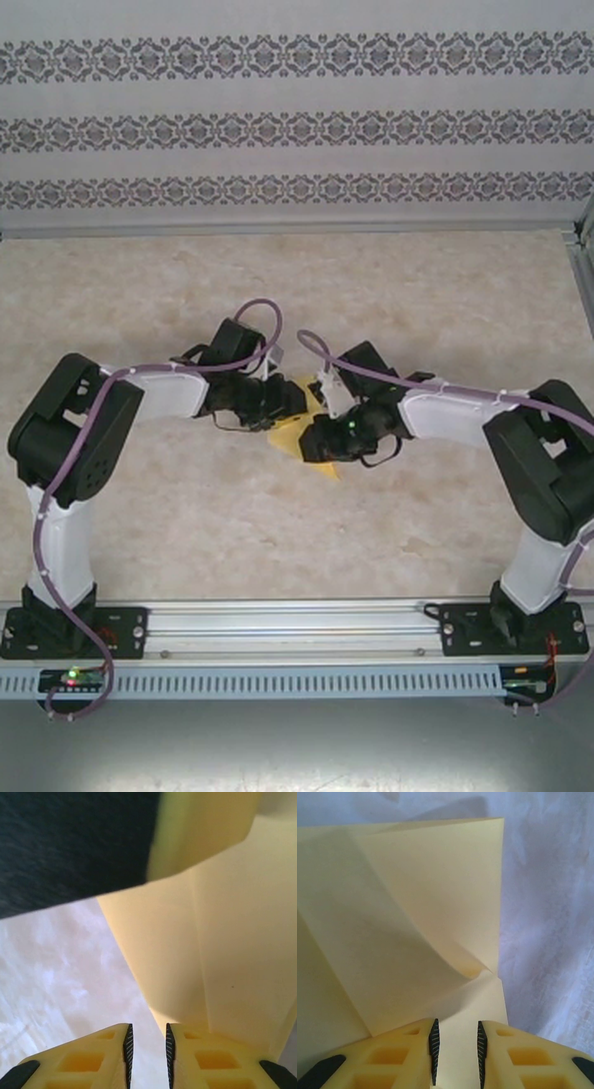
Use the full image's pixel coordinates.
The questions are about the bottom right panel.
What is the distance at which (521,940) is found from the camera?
12.9cm

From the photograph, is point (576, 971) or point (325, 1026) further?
point (576, 971)

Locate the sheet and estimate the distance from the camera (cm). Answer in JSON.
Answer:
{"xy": [387, 915], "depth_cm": 7.0}

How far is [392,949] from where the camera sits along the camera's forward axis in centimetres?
7.4

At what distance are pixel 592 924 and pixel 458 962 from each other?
177 millimetres

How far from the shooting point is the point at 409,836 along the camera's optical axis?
0.069 metres

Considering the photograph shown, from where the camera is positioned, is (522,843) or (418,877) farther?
(522,843)

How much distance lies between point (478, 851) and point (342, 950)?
58 mm

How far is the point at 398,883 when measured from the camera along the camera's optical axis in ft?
0.231

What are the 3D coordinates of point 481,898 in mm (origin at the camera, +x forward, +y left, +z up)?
(96, -14, 17)

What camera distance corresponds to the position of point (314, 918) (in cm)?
5.8

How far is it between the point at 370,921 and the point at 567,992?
0.653ft

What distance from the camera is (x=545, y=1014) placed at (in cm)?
18.6

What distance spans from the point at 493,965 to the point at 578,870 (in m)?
0.101

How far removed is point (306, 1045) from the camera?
0.209ft

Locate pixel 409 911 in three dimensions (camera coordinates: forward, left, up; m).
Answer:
(0.075, 0.011, 0.009)

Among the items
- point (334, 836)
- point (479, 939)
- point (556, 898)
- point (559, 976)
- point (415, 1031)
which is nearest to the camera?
point (334, 836)

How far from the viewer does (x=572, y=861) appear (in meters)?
0.150
